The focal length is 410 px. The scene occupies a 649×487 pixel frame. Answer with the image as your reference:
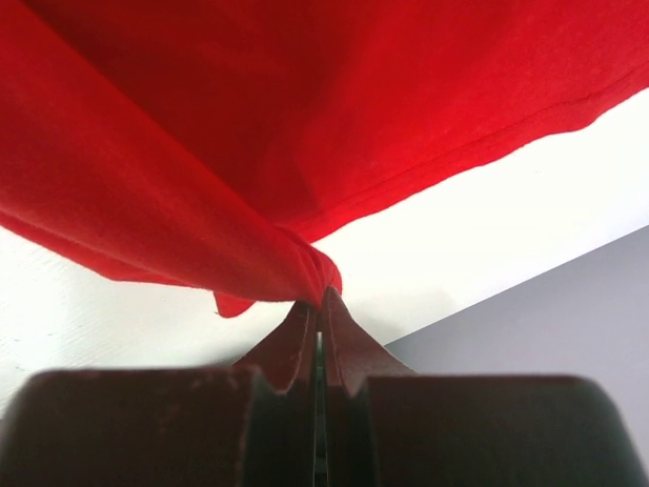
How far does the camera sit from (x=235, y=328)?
0.272m

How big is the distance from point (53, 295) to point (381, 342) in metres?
0.292

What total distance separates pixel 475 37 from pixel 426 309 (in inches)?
10.30

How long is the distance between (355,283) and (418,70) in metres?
0.154

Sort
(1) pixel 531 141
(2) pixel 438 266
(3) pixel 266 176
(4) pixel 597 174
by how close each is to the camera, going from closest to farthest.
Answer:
1. (3) pixel 266 176
2. (1) pixel 531 141
3. (4) pixel 597 174
4. (2) pixel 438 266

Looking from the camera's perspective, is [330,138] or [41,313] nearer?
[330,138]

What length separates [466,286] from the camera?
34.3cm

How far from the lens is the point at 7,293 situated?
17.2 cm

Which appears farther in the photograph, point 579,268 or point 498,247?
point 579,268

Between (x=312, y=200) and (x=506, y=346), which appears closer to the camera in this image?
(x=312, y=200)

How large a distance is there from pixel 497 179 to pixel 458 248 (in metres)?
0.070

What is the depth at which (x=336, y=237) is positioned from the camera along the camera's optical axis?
0.215 metres

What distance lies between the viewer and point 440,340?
457 millimetres

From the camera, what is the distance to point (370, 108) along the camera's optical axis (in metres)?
0.152

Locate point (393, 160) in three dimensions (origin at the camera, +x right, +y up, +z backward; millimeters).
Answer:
(30, 36, -178)

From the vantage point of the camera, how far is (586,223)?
0.308 m

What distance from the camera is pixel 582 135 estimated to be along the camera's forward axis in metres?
0.205

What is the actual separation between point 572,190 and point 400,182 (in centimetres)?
13.6

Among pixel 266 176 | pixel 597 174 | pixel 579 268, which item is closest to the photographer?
pixel 266 176

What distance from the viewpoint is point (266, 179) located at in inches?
6.60

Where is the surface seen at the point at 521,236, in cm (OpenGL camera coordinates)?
(13.9, 0.5, -28.9)

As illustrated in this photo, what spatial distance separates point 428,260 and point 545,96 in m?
0.130

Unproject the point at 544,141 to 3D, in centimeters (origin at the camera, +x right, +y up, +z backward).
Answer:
(10.7, 5.0, -20.0)
